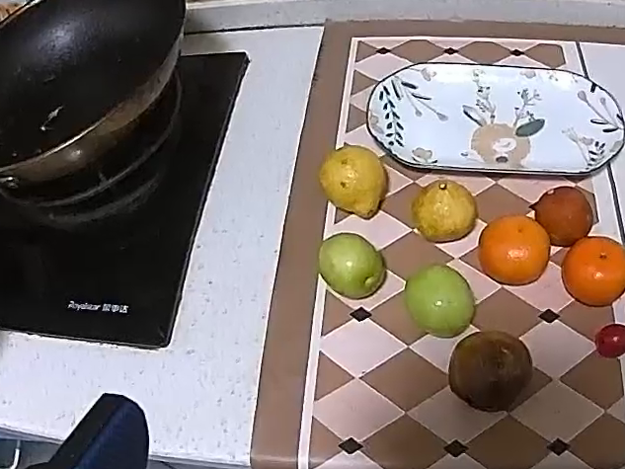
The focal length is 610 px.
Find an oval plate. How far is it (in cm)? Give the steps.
Location: (436, 114)
Edges: (367, 112), (624, 126)
Apparent span = √((624 − 367)² + (126 − 112)²) = 257 px
Actual span ≈ 27.9 cm
Depth = focal length × actual span ÷ apparent span = 610 × 27.9 ÷ 257 = 66.2 cm
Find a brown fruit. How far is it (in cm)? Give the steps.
Location: (491, 367)
Edges: (449, 372), (532, 372)
Apparent span = 532 − 449 = 83 px
Actual span ≈ 6.4 cm
Depth = focal length × actual span ÷ apparent span = 610 × 6.4 ÷ 83 = 47.0 cm
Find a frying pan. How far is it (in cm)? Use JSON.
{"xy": [57, 82], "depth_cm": 63.6}
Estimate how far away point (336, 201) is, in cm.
56.8
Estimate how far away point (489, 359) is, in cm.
44.1
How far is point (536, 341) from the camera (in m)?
0.506
